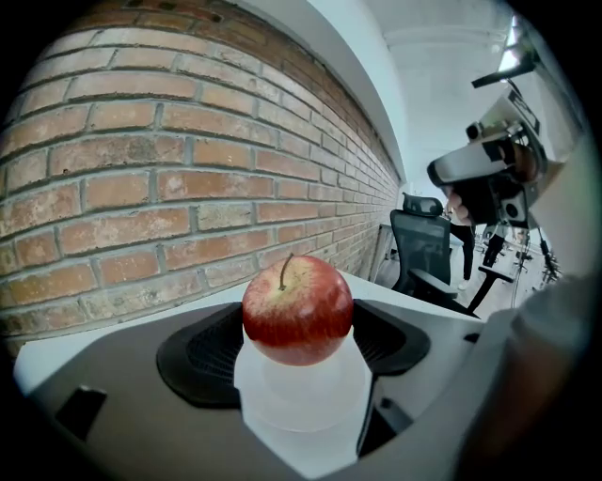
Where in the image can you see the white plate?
[304,409]

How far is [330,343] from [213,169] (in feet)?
0.936

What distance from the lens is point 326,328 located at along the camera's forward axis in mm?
63

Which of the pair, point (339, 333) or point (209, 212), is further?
point (209, 212)

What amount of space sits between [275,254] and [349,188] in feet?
1.547

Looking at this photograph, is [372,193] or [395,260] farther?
[395,260]

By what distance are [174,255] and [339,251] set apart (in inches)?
24.35

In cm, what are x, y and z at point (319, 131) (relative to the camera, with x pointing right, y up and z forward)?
(6.2, 34.0, 38.5)

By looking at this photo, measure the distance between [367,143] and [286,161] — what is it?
2.204ft

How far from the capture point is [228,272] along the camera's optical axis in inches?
10.87

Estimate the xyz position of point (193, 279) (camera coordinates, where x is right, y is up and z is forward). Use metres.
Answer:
(-0.198, -0.078, 0.222)

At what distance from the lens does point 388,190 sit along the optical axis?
4.458ft

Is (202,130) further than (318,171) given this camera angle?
No

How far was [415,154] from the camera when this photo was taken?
175.0 cm

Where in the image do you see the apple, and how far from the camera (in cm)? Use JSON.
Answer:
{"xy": [297, 309], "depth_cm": 6.4}

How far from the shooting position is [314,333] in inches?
2.42

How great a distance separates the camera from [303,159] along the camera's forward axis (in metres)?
0.366

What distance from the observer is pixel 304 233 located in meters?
0.438

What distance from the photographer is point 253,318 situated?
0.068 metres
